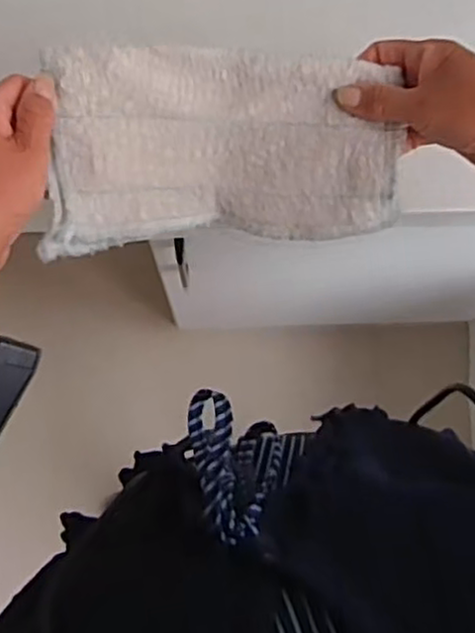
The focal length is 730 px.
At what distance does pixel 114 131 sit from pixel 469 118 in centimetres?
21.3

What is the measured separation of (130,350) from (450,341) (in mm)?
638

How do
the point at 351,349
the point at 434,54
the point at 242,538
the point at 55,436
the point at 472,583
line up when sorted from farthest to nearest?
the point at 351,349, the point at 55,436, the point at 434,54, the point at 242,538, the point at 472,583

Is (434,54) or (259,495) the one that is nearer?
(259,495)

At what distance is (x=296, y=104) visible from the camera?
1.543 feet

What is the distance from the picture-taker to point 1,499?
125.5cm

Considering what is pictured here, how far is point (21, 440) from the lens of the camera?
127.7cm

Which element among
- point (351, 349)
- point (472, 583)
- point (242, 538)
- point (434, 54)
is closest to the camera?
point (472, 583)

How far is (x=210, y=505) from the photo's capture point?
0.288m

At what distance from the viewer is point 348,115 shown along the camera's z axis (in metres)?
0.471

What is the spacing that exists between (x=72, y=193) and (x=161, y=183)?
2.36 inches

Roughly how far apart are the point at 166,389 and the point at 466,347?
0.602 m

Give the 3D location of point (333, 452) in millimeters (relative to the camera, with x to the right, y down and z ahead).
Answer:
(50, 70, 380)

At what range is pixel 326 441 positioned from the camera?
39.6 centimetres

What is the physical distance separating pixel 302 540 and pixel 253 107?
0.285 metres

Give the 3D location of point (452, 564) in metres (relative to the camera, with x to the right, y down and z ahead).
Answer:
(0.080, 0.092, 0.277)

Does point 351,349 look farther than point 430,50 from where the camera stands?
Yes

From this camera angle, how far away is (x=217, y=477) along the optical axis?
29.1 centimetres

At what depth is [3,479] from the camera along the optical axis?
1.257 m

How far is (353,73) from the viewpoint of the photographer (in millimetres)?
465

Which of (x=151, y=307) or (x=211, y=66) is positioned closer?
(x=211, y=66)

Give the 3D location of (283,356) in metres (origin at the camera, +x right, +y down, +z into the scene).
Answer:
(0.091, 0.078, 1.451)

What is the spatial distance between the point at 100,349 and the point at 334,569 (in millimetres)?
1111
